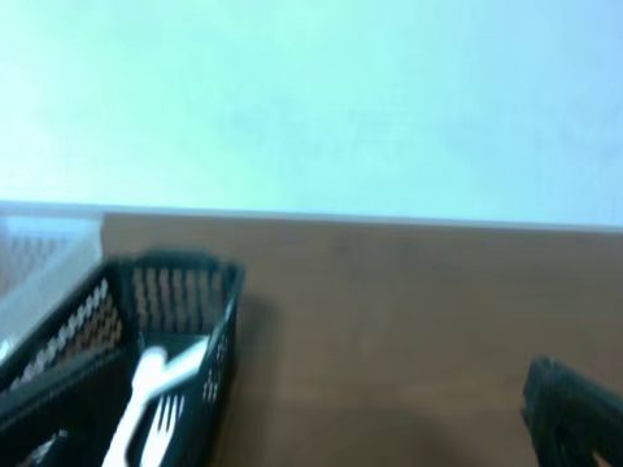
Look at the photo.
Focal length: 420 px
**Question:** Does the camera see point column 465, row 274 at a greater distance than point column 397, row 380? True or false?
**Answer:** true

**Question:** Out of point column 299, row 192 and point column 83, row 309, which is closer in?
**Answer:** point column 83, row 309

**Question:** Point column 34, row 223 — depth?
**Answer:** 429 mm

**Question:** Give the depth of point column 205, row 140 relative to the camera.
**Answer:** 592 mm

**Question:** For this image, determine the depth of point column 313, row 435.
**Answer:** 315 mm

**Question:** How far would I have to move to get from point column 205, row 140 to point column 465, row 274 in a straight line?
**Answer:** 390 mm

